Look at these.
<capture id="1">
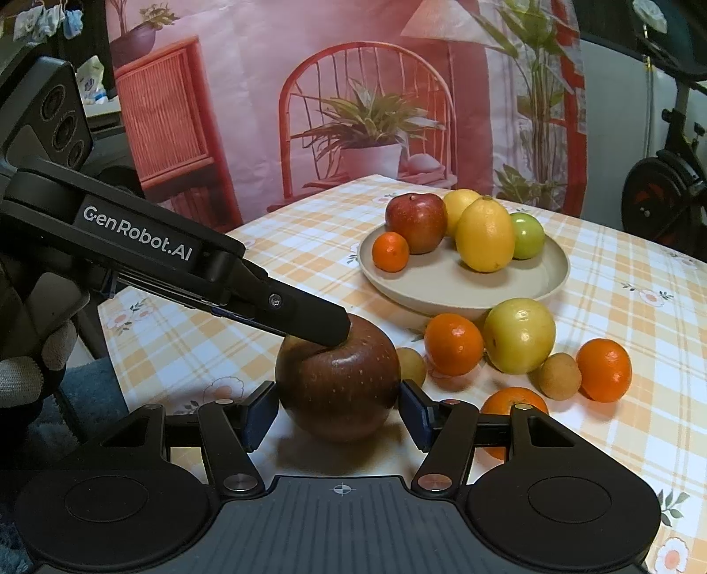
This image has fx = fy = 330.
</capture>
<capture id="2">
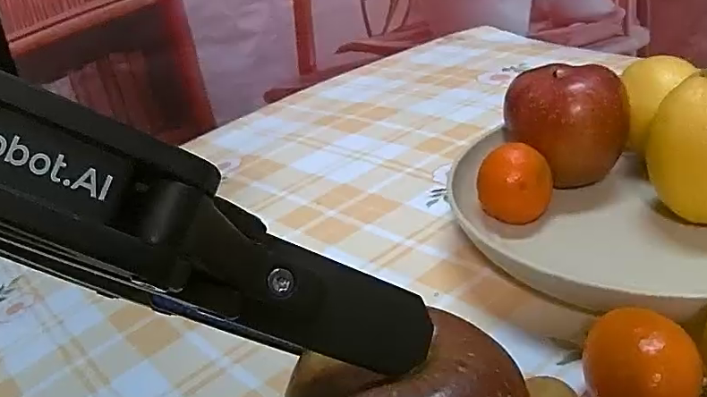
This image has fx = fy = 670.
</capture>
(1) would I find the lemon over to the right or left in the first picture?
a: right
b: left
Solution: a
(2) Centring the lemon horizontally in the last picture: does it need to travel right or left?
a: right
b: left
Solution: b
